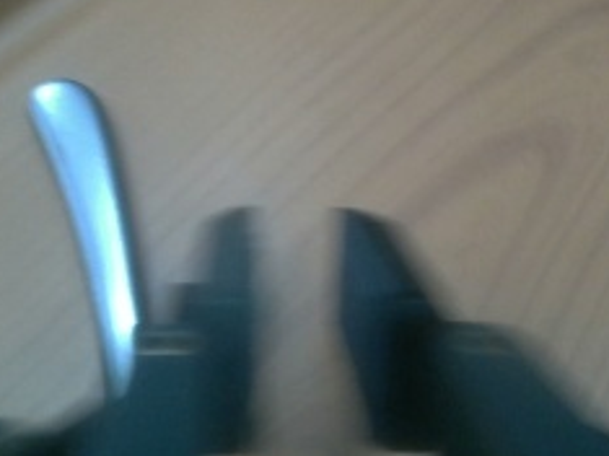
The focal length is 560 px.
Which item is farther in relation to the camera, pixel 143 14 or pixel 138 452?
pixel 143 14

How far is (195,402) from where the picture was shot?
6.3 cm

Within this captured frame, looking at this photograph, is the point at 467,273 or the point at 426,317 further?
the point at 467,273

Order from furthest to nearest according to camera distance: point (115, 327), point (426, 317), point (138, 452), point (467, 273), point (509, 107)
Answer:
point (509, 107), point (467, 273), point (115, 327), point (426, 317), point (138, 452)

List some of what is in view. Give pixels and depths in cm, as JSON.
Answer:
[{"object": "handle", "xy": [81, 182], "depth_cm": 13.6}]

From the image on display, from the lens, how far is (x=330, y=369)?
0.426 feet

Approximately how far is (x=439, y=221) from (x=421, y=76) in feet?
0.15

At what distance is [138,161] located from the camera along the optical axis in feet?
0.47

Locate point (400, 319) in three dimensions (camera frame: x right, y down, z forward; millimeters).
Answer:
(13, 13, 82)

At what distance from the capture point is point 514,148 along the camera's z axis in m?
0.16

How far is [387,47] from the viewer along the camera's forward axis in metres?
0.17

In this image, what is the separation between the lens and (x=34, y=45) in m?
0.15

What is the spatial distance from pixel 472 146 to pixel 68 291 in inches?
4.45

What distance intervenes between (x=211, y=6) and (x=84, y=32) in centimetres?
3.8

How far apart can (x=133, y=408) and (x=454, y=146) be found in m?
0.12

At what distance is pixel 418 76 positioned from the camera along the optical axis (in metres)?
0.17

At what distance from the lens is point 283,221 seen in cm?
14.2

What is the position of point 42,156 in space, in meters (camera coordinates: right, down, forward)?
(-0.067, -0.018, 0.138)
